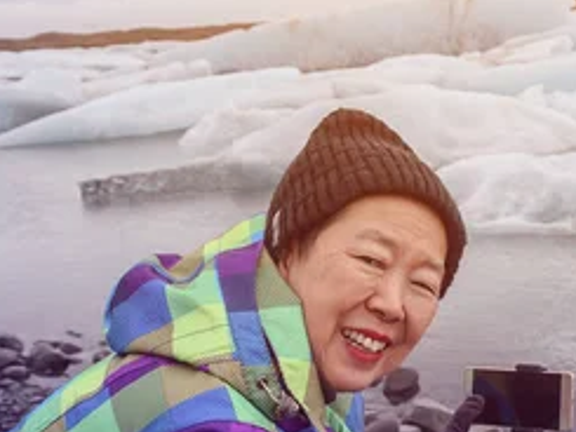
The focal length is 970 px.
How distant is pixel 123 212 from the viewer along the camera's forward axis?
16.9 ft

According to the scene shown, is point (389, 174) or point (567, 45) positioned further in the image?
point (567, 45)

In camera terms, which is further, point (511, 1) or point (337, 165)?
point (511, 1)

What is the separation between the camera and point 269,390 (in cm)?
97

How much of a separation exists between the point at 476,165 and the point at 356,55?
15.8ft

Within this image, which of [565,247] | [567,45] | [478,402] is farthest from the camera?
[567,45]

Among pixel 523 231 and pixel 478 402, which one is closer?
pixel 478 402

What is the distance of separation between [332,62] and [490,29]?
1.56 m

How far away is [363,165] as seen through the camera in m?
1.07

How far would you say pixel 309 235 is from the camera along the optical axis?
1.10 m

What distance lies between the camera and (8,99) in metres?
8.67

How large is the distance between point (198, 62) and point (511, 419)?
345 inches

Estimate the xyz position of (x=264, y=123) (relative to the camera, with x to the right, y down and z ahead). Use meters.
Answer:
(-0.15, -0.61, 6.46)

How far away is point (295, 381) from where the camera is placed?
39.2 inches

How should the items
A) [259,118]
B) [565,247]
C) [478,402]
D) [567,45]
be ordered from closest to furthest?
1. [478,402]
2. [565,247]
3. [259,118]
4. [567,45]

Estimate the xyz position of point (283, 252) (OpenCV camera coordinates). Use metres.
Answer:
(0.00, 0.04, 1.12)

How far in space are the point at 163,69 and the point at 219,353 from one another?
9154 millimetres

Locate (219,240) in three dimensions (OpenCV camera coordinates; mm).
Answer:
(-77, 28, 1132)

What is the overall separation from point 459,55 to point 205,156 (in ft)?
11.9

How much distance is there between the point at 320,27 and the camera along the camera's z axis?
9.25 meters

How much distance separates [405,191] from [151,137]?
6.83 meters

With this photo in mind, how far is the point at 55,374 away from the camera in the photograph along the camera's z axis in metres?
3.18

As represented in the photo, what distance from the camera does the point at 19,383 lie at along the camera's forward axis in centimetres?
312
